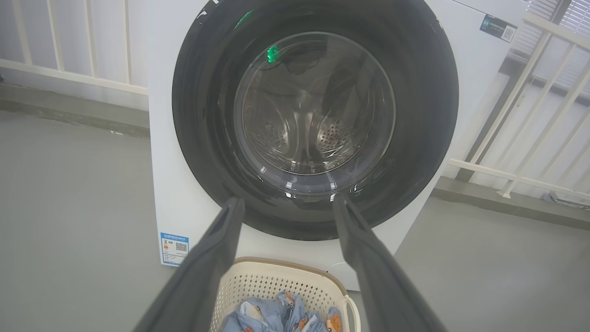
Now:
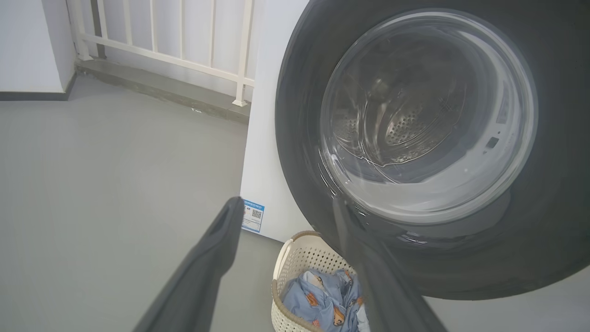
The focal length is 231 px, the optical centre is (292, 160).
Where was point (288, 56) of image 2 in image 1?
[181, 68]
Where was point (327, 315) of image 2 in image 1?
out of view
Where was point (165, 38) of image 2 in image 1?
[72, 55]
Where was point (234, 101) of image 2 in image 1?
hidden
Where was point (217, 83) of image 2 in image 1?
[140, 101]
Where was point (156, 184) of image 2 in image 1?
[60, 226]
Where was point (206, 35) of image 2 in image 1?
[121, 50]
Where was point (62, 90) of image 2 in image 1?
out of view
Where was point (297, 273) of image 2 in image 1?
[235, 305]
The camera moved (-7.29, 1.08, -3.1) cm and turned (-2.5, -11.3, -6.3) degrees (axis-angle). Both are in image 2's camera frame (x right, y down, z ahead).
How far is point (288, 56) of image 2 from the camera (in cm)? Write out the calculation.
Match in image 1: (181, 68)
Lens distortion: small
With the camera's turn undone = (181, 68) rotated by (2.5, 11.3, 6.3) degrees = (242, 54)
Shift in x = 242 - 288 = -46 px
Pixels from centre = 242 - 292 = -50 px
Depth = (focal length × move right - pixels from centre × move ahead) / shift = (231 × (-7.29) - (-50) × (-3.1)) / (-46) = (-1683.99 - 155) / (-46) = -1838.99 / (-46) = 40.0 cm
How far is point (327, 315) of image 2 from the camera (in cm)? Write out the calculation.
Match in image 1: out of view, so can't triangulate
Estimated depth ≈ 46.7 cm
